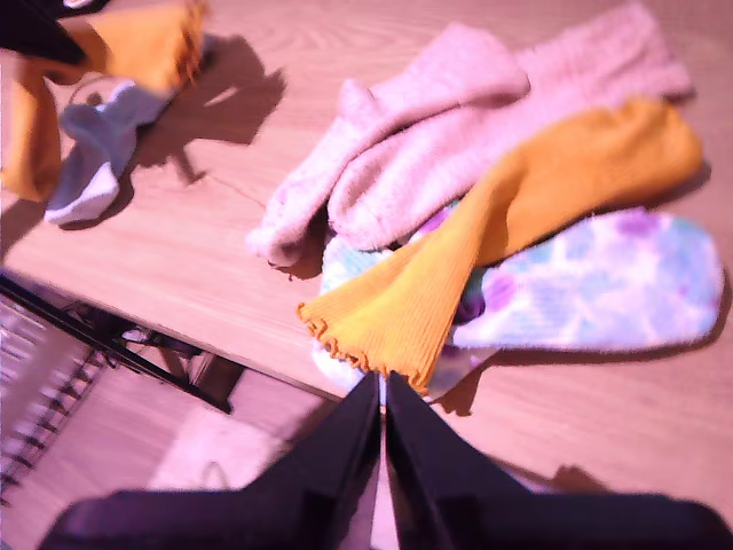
So how far is point (456,448) from point (483,125) (cm)?
26.9 centimetres.

Would you say point (33,499) or point (483,125) is farther from the camera?
Point (33,499).

In this picture, how far from the camera is point (456,448) (cm)?
9.1 centimetres.

